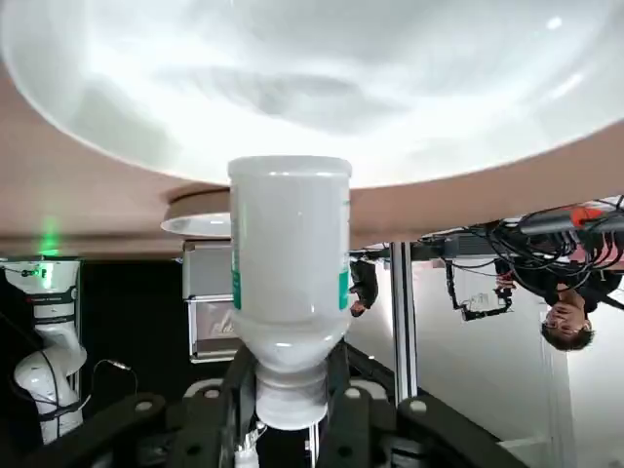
| camera depth of the hydrogen peroxide located at column 290, row 272 | 12.4 cm |
| est. distance pixel column 332, row 312 to the hydrogen peroxide located at column 290, row 272 | 2.1 cm |
| camera depth of pixel column 33, row 143 | 18.7 cm |
| line length pixel column 72, row 295 to pixel column 405, row 187 | 128.6 cm |
| pixel column 405, row 187 behind pixel column 332, row 312 (depth) | 19.9 cm |
